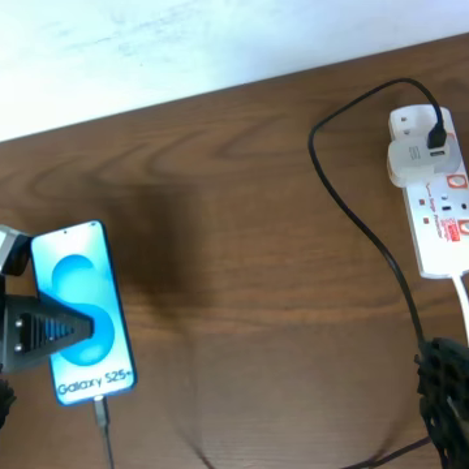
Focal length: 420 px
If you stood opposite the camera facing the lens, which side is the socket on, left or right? left
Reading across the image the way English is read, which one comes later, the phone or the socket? the socket
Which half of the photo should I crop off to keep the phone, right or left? right
